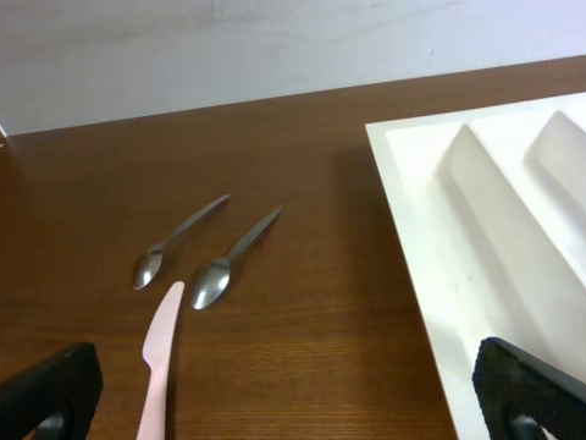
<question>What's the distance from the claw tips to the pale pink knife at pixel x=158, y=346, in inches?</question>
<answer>The fingertips are 8.9 in from the pale pink knife at pixel x=158, y=346.</answer>
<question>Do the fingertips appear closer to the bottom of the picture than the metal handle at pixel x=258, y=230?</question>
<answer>Yes.</answer>
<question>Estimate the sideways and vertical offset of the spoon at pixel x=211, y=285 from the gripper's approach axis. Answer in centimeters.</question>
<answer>In the end effector's frame, pointing the fingers straight at the spoon at pixel x=211, y=285 calls for a shift of 6.4 cm to the left and 11.7 cm down.</answer>
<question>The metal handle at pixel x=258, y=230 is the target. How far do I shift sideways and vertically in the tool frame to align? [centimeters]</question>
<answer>In the gripper's frame, pointing the fingers straight at the metal handle at pixel x=258, y=230 calls for a shift of 3.0 cm to the left and 10.0 cm down.</answer>
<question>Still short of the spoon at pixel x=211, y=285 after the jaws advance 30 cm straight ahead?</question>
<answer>No.</answer>
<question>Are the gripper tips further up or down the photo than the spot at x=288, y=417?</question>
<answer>In the photo, the gripper tips appear further up.</answer>
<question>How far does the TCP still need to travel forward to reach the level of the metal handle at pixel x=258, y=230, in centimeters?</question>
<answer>The metal handle at pixel x=258, y=230 is 26.0 cm ahead.</answer>
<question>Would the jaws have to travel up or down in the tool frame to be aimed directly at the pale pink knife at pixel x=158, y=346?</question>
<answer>To aim directly at the pale pink knife at pixel x=158, y=346, the end effector must shift, in its own frame, down.</answer>
